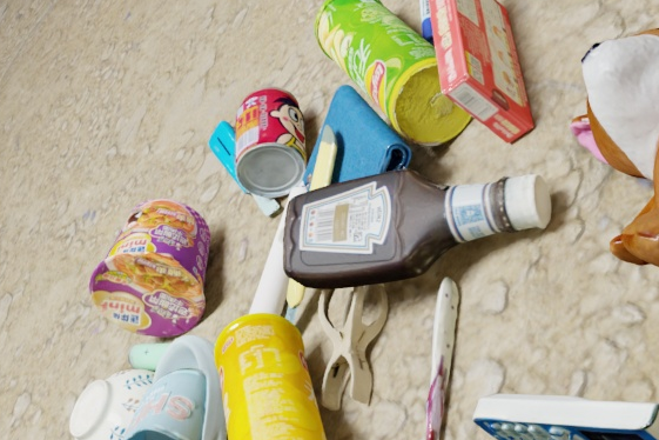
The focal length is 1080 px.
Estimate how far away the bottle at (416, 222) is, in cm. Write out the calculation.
Opposite edges: (283, 253), (550, 193)
Physical size parallel to the image plane ≈ 19.4 cm
Apparent size = √((550 - 283)² + (253 - 193)²) = 274 px
Depth = focal length · physical size / apparent size = 1080 · 19.4 / 274 = 76.5 cm
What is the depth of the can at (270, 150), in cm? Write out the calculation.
Opposite edges: (269, 88), (273, 198)
Physical size parallel to the image plane ≈ 10.5 cm
Apparent size = √((273 - 269)² + (198 - 88)²) = 110 px
Depth = focal length · physical size / apparent size = 1080 · 10.5 / 110 = 103.1 cm
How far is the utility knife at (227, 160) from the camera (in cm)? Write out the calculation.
Opposite edges: (215, 128), (271, 217)
Physical size parallel to the image plane ≈ 10.6 cm
Apparent size = √((271 - 215)² + (217 - 128)²) = 105 px
Depth = focal length · physical size / apparent size = 1080 · 10.6 / 105 = 109.0 cm
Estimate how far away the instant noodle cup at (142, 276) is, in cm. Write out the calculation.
Opposite edges: (160, 199), (160, 338)
Physical size parallel to the image plane ≈ 13.3 cm
Apparent size = 338 - 199 = 139 px
Depth = focal length · physical size / apparent size = 1080 · 13.3 / 139 = 103.3 cm
